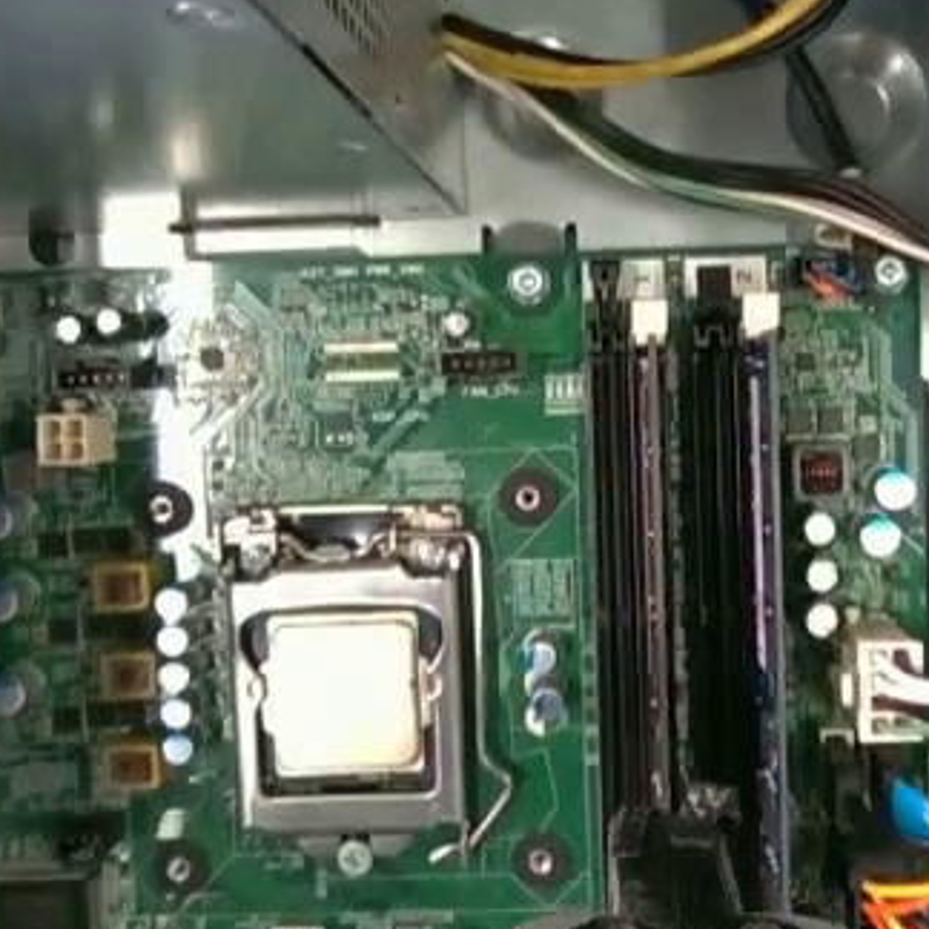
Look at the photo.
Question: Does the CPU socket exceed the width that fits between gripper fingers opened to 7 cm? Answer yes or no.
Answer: No.

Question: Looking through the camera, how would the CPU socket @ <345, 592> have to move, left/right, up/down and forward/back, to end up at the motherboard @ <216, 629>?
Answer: 2.7 cm to the left; 0.8 cm down; 0.4 cm forward.

